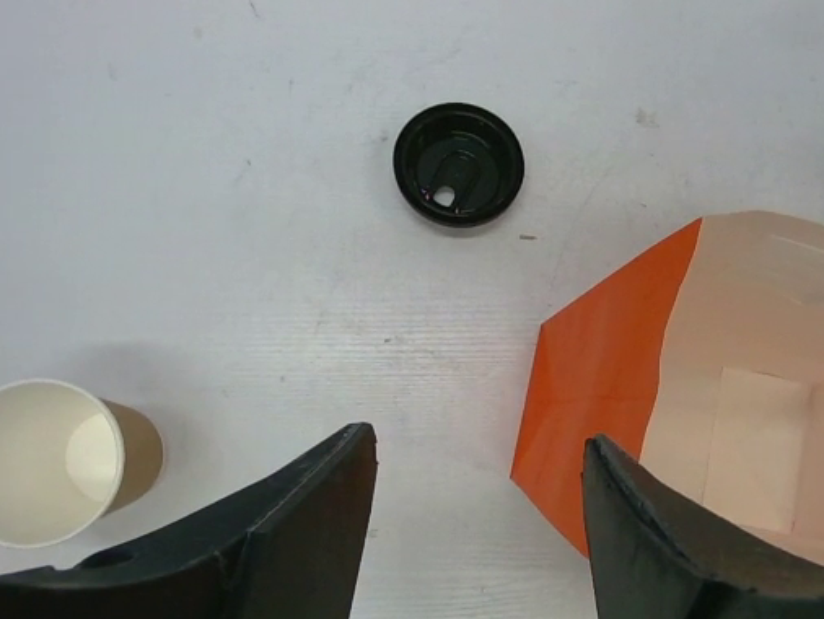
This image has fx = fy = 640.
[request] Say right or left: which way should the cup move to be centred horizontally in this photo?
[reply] Right.
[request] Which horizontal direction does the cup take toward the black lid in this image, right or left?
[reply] Right.
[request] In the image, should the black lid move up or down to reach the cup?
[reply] Down.
